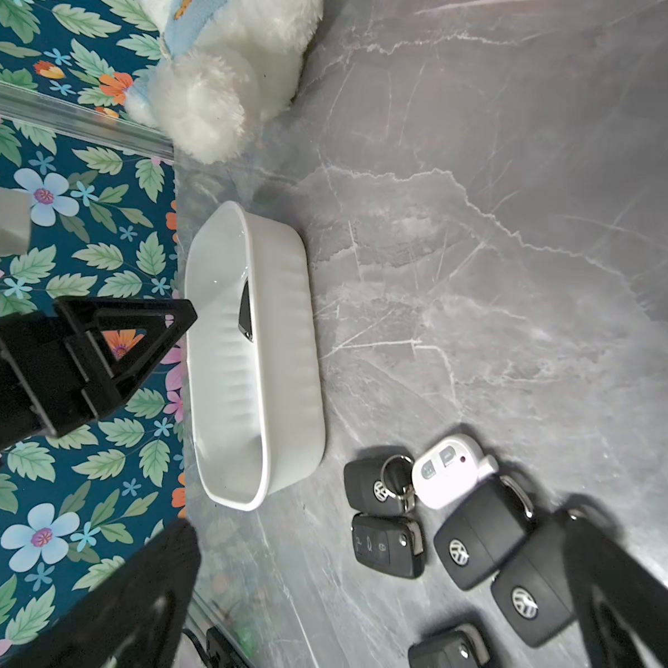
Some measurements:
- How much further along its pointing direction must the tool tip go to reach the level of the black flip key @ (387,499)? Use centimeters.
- approximately 11.4 centimeters
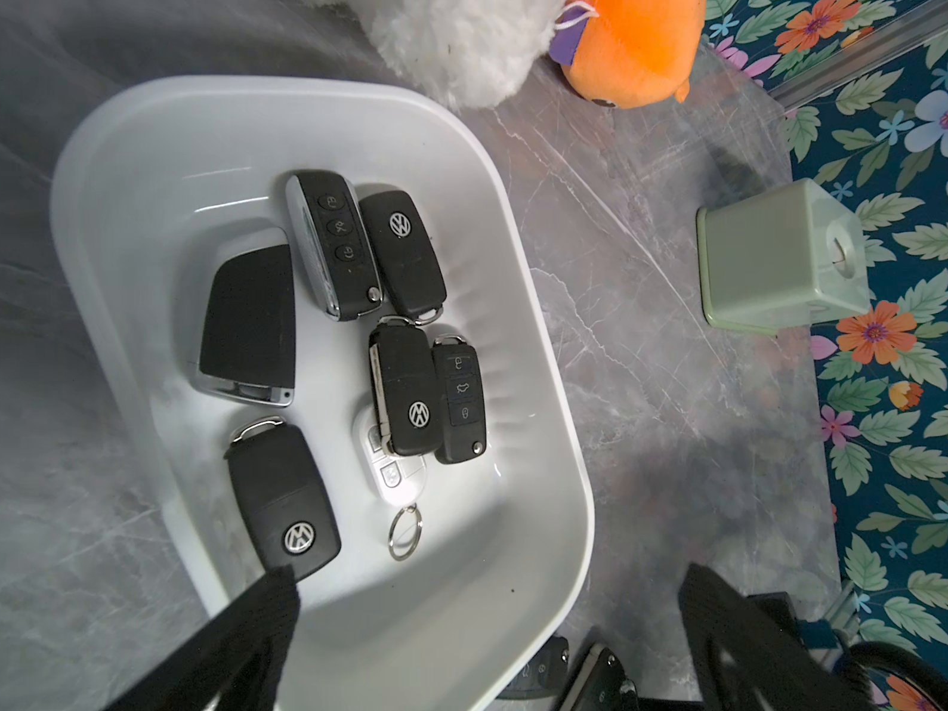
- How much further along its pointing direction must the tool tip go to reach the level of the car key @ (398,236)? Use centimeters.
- approximately 15.8 centimeters
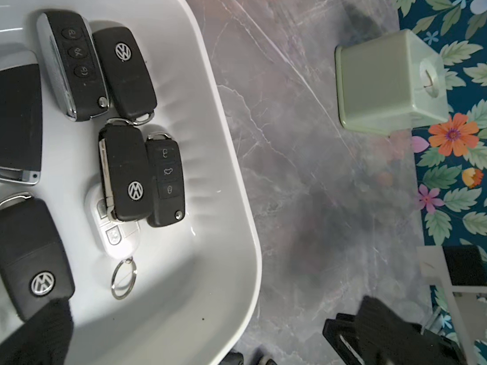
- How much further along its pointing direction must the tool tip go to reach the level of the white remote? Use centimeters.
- approximately 9.9 centimeters
